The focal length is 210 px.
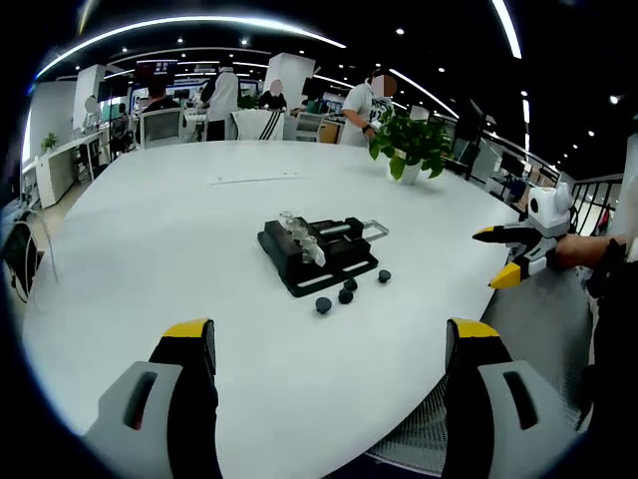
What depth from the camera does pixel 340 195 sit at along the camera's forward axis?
577mm

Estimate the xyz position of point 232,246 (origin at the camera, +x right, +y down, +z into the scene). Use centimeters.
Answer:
(-14.7, 2.4, 30.7)

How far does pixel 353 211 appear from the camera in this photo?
502 mm

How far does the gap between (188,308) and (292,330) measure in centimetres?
12.4

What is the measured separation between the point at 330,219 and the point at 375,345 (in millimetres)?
284

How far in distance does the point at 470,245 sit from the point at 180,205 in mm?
728

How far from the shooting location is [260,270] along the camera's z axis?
27.7 centimetres

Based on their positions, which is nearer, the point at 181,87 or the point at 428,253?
the point at 428,253

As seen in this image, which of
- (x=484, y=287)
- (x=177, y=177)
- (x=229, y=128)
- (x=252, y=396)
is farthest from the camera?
(x=229, y=128)

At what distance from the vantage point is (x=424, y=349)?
0.210 meters

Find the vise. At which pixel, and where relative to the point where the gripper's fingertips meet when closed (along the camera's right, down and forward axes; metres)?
(319, 250), offset (-0.013, -0.034, 0.149)

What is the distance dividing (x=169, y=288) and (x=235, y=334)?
0.109 metres

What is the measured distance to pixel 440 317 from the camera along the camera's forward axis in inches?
10.26

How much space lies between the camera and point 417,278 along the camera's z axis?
1.092 ft

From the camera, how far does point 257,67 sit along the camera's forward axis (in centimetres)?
415.0

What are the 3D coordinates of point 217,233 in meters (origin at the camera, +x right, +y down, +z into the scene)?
(-0.187, 0.003, 0.328)

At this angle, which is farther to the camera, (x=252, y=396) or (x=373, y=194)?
(x=373, y=194)

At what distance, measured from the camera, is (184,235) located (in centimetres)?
29.9
